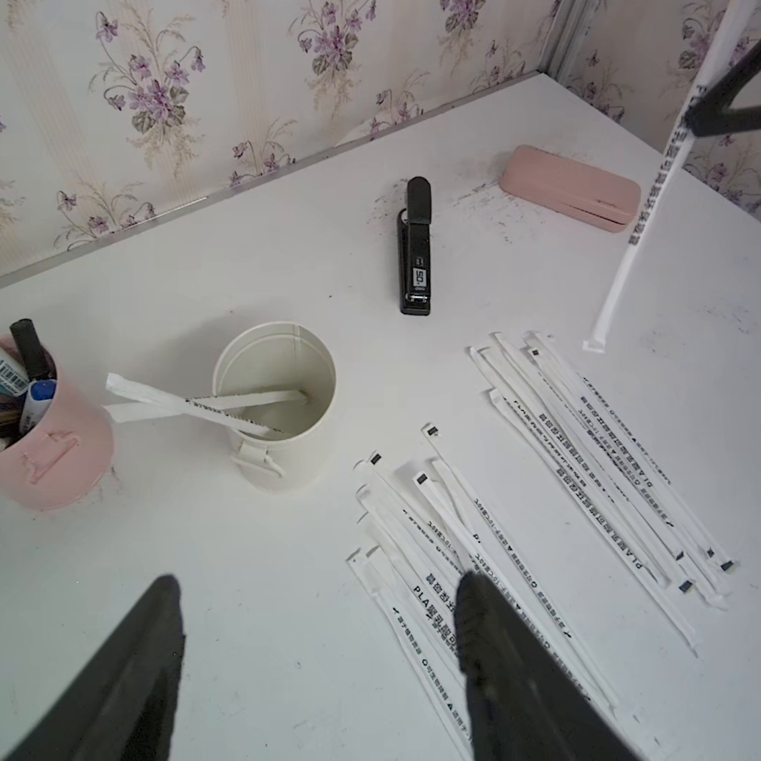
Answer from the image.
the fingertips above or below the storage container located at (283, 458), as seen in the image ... below
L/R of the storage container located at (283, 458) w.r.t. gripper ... left
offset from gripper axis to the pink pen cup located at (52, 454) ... left: 204 mm; down: 150 mm
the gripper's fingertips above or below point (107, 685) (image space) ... above
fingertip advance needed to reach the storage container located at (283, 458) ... 211 mm
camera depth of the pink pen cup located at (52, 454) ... 354 mm
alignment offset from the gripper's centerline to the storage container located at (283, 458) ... left: 34 mm; down: 151 mm
